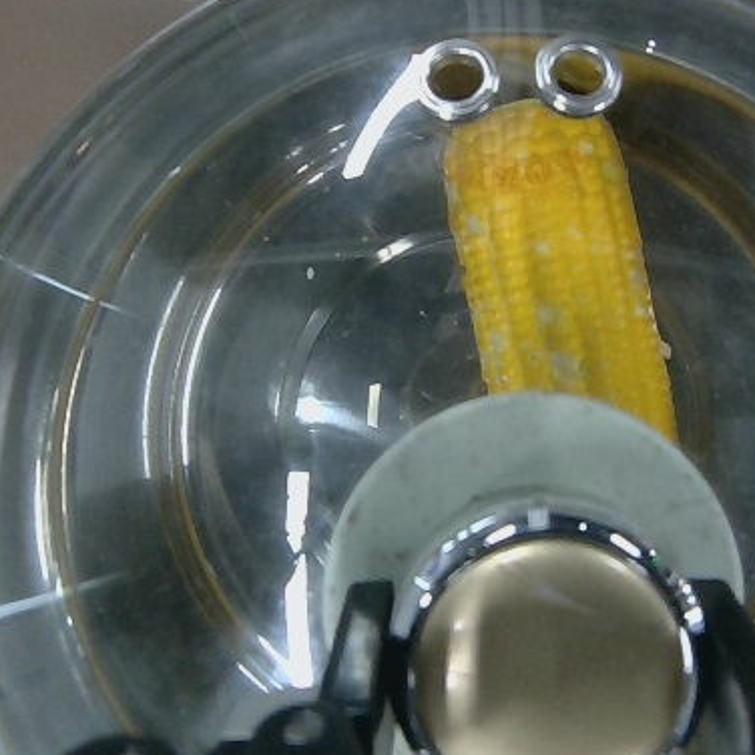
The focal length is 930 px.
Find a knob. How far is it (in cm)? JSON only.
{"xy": [545, 659], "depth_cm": 12.7}
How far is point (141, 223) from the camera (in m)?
0.202
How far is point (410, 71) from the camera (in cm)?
20.7
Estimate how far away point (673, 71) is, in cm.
20.2
